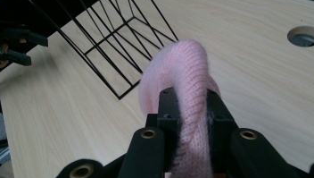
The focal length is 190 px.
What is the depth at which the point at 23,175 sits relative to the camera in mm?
344

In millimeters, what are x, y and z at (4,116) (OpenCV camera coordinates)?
(-340, 62, 450)

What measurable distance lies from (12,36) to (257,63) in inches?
20.08

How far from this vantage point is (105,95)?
0.382 meters

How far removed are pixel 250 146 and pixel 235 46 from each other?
0.319 meters

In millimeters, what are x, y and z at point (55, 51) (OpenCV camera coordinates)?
(-271, -101, 533)

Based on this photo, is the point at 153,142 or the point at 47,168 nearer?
the point at 153,142

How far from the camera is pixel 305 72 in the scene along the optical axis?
273 millimetres

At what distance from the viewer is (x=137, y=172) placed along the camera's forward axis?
53mm

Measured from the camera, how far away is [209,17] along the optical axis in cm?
40.9

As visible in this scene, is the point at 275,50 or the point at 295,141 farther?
the point at 275,50

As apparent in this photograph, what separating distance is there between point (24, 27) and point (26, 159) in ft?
0.971

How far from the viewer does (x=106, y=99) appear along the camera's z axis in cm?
37.6

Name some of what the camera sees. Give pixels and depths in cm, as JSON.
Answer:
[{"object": "hat", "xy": [188, 92], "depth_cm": 8.6}]

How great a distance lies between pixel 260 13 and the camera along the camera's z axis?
0.367 meters

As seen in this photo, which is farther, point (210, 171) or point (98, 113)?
point (98, 113)

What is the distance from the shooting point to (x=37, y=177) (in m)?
0.332

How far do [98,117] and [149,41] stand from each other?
191 mm
